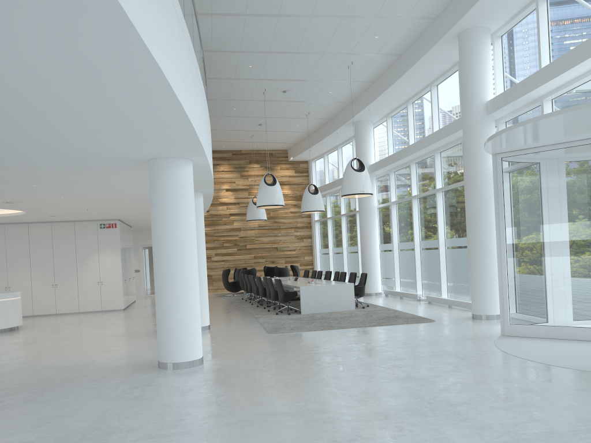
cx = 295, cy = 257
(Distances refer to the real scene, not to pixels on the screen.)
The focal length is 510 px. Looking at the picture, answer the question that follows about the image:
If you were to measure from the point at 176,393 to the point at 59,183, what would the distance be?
17.0 ft

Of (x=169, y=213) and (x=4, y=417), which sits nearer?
(x=4, y=417)

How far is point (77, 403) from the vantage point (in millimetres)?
5898

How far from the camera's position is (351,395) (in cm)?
562

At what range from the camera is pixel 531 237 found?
8.46 meters

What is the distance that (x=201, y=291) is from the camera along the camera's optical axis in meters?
11.3

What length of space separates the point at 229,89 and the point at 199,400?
11888 mm

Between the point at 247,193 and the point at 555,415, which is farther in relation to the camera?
the point at 247,193

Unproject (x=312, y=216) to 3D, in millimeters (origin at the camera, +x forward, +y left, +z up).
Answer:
(24923, -829, 1994)

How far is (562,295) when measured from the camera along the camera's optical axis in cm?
819

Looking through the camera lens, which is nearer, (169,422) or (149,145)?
(169,422)

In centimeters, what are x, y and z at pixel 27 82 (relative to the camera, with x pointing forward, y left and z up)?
(417, 218, 142)

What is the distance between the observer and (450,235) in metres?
13.9

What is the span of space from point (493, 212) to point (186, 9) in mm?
7403

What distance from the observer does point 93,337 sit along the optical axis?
36.7 feet

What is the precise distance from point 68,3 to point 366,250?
50.9ft

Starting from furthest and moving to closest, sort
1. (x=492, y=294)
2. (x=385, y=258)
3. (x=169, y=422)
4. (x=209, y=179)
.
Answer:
(x=385, y=258) → (x=492, y=294) → (x=209, y=179) → (x=169, y=422)

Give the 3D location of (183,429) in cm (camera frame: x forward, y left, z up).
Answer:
(480, 105, -162)

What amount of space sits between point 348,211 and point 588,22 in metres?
13.5

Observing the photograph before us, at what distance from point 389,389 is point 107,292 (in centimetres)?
1352

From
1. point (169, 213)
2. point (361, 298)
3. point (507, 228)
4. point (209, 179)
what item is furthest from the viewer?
point (361, 298)

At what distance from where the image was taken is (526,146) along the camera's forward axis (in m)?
8.24

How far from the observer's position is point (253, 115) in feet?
60.8
